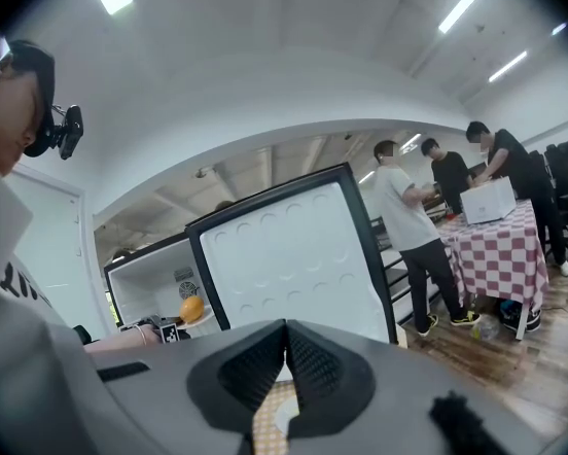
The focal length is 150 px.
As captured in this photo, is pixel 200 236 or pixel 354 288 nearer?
pixel 354 288

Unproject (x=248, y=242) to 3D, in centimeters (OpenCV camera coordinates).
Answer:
(-7.6, 3.2, 32.8)

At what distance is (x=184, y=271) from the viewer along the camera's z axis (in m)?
0.559

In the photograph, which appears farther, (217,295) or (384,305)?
(217,295)

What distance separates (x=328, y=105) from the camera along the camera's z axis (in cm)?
148.0

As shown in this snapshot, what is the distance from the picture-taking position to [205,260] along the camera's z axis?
1.098 ft

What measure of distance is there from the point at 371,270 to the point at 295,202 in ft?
0.679

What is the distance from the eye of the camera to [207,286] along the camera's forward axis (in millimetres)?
330

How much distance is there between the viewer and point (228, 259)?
0.330 metres

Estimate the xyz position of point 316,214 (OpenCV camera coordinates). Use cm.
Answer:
(6.5, -2.6, 31.0)

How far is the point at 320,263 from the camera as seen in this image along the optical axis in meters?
0.301

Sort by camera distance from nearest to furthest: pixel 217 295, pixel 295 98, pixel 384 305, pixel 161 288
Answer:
1. pixel 384 305
2. pixel 217 295
3. pixel 161 288
4. pixel 295 98

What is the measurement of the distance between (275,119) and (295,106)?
286 millimetres

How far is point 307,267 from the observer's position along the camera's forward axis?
0.305 m

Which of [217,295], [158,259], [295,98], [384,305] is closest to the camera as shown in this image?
[384,305]

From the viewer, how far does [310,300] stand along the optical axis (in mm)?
296

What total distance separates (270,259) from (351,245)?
0.168m

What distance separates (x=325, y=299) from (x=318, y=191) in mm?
220

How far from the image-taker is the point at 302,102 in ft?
4.677

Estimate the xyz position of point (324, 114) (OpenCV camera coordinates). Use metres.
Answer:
(0.424, -1.217, 1.468)

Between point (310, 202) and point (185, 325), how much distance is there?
441mm

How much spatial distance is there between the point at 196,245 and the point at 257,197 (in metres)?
0.185
